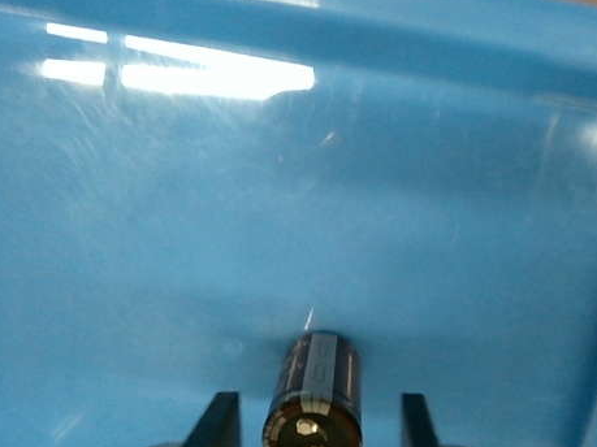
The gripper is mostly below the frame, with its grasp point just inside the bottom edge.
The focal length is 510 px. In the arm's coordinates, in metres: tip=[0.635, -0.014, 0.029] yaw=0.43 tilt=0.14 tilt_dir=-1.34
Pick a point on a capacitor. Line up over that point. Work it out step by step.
Capacitor: at (315, 404)
Spot straight below the gripper: (318, 437)
Gap right in the picture ≈ 0.002 m
Gap up in the picture ≈ 0.020 m
Picture right, in the arm's axes = (cos(yaw), sin(yaw)) = (cos(0.43), sin(0.43)) = (0.909, 0.417)
Picture up, in the arm's axes = (-sin(yaw), cos(yaw)) = (-0.417, 0.909)
Move = gap right · picture right + gap up · picture up = 0.002 · (0.909, 0.417) + 0.020 · (-0.417, 0.909) = (-0.007, 0.019) m
New position = tip + move = (0.635, -0.014) + (-0.007, 0.019) = (0.628, 0.005) m
Distance to move = √((-0.007)² + 0.019²) = 0.02025 m
Lined up to begin with (within 0.02 m)? 0.02025 ≥ 0.02, so no
